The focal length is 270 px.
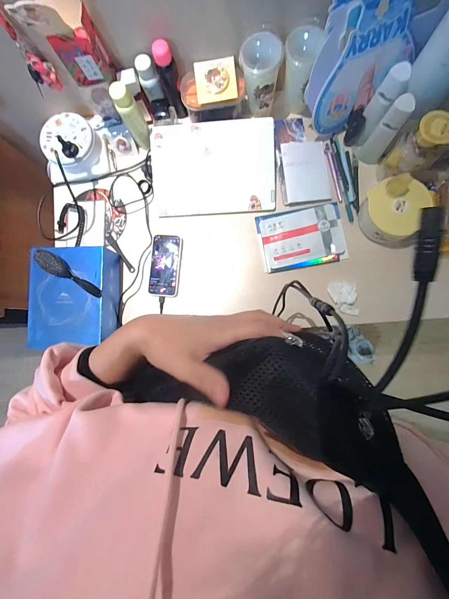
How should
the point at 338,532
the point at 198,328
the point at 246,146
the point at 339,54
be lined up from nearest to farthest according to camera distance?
1. the point at 338,532
2. the point at 198,328
3. the point at 339,54
4. the point at 246,146

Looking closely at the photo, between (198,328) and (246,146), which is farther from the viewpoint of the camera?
(246,146)

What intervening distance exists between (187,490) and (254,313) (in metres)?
0.165

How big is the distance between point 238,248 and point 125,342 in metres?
0.560

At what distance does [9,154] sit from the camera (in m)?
0.841

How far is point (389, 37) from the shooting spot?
1.768ft

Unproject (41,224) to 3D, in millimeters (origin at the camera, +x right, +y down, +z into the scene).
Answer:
(-506, -206, 755)

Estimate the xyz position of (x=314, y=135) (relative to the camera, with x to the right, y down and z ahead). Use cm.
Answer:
(22.5, -40.7, 68.1)

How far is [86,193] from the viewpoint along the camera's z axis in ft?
2.430

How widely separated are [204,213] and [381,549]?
2.178 ft

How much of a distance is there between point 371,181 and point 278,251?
28.9cm

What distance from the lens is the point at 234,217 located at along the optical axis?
0.744 meters

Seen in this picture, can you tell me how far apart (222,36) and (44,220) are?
619 millimetres

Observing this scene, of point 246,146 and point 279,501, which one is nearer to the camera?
point 279,501

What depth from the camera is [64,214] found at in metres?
0.721

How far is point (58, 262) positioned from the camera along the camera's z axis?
596mm

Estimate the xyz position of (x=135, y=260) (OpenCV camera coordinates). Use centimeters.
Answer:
(-22.6, -10.0, 69.1)

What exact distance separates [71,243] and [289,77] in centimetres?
65.3

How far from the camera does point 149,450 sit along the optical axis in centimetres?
19.0

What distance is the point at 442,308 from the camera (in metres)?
0.645

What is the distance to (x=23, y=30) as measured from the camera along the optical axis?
0.539 m

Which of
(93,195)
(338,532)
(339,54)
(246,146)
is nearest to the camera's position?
(338,532)

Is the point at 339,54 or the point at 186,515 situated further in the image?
the point at 339,54
